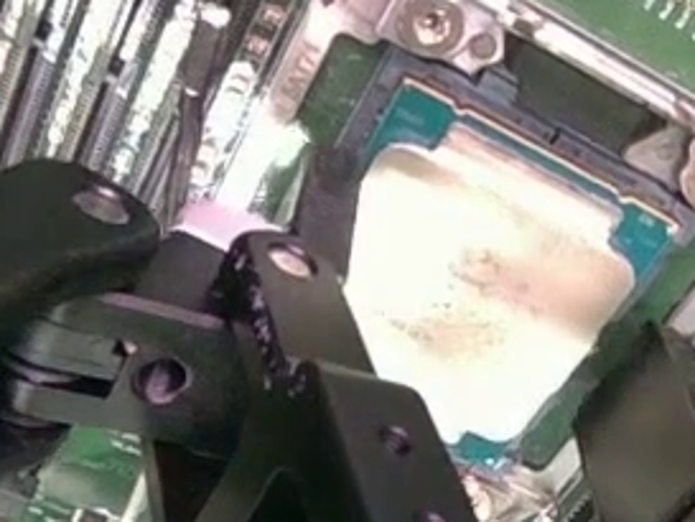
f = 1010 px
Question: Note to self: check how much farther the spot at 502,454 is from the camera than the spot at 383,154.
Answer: 2.7 cm.

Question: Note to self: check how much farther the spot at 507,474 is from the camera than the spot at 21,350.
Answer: 7.2 cm.

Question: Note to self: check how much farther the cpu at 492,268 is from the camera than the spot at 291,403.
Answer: 5.6 cm.

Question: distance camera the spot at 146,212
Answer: 10.9 cm.

